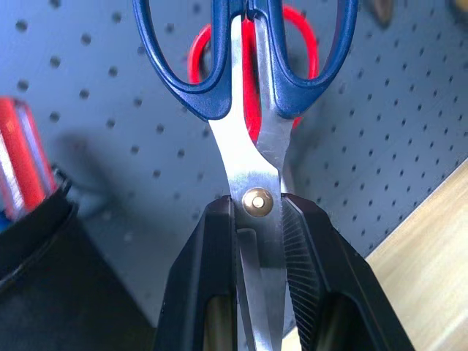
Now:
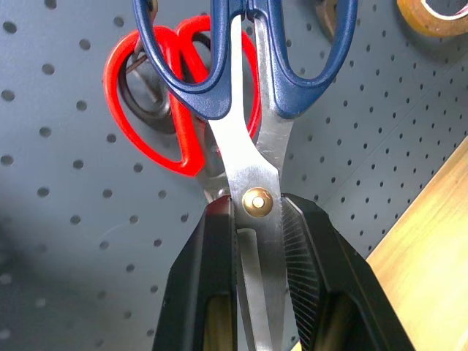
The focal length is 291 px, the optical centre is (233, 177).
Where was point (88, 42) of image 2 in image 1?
[173, 27]
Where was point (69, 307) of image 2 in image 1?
[149, 245]
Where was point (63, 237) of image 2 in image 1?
[147, 188]
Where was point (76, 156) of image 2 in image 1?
[158, 121]
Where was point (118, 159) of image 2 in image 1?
[191, 126]
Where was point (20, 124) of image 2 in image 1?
[120, 96]
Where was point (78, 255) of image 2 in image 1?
[157, 203]
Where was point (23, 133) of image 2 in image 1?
[122, 103]
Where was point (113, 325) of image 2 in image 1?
hidden
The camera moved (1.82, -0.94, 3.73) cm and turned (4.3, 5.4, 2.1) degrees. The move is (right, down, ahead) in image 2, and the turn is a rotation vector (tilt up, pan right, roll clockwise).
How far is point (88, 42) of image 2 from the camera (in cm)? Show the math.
In image 1: (173, 27)
Lens distortion: small
Corrected for the turn = (173, 27) rotated by (-4.3, -5.4, -2.1) degrees = (141, 53)
Shift in x = 141 - 88 = 53 px
Pixels from centre = 141 - 233 = -92 px
Depth = (focal length × move right - pixels from centre × move ahead) / shift = (291 × 1.82 - (-92) × 3.73) / 53 = (529.62 - (-343.16)) / 53 = 872.78 / 53 = 16.5 cm
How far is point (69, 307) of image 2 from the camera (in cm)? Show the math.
In image 1: (149, 245)
Lens distortion: small
Corrected for the turn = (149, 245) rotated by (-4.3, -5.4, -2.1) degrees = (119, 275)
Shift in x = 119 - 69 = 50 px
Pixels from centre = 119 - 233 = -114 px
Depth = (focal length × move right - pixels from centre × move ahead) / shift = (291 × 1.82 - (-114) × 3.73) / 50 = (529.62 - (-425.22)) / 50 = 954.84 / 50 = 19.1 cm
